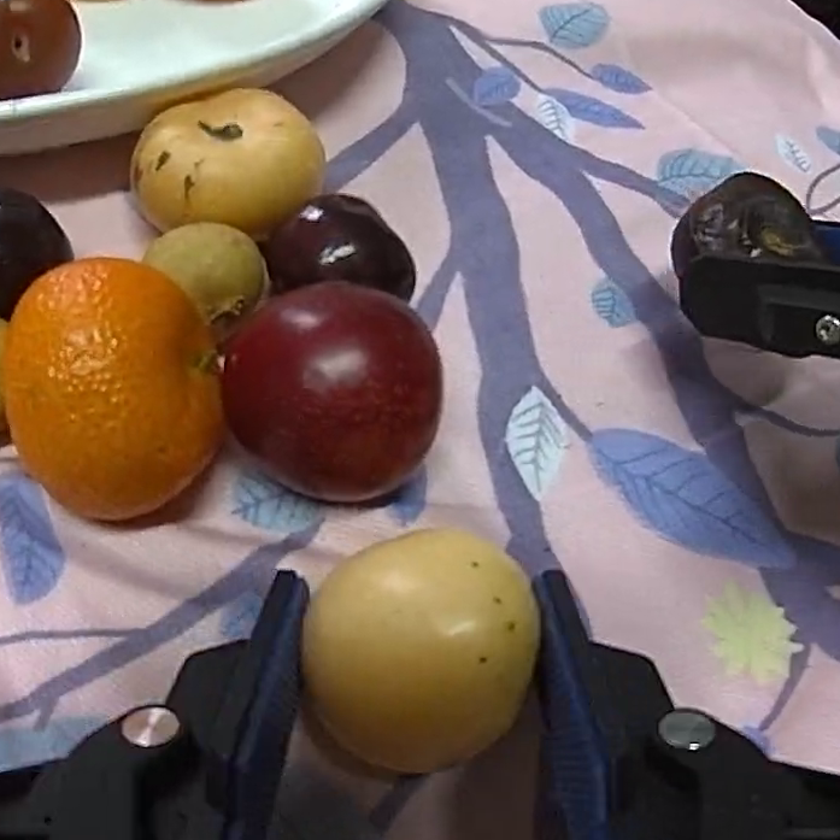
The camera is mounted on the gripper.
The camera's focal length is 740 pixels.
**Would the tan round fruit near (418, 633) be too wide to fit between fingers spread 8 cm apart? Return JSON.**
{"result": false}

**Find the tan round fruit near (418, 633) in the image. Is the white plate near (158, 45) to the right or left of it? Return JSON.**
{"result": "left"}

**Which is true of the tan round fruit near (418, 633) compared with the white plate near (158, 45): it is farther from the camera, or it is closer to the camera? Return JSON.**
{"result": "closer"}

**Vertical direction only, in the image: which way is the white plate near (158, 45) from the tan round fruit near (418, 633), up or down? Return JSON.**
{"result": "up"}

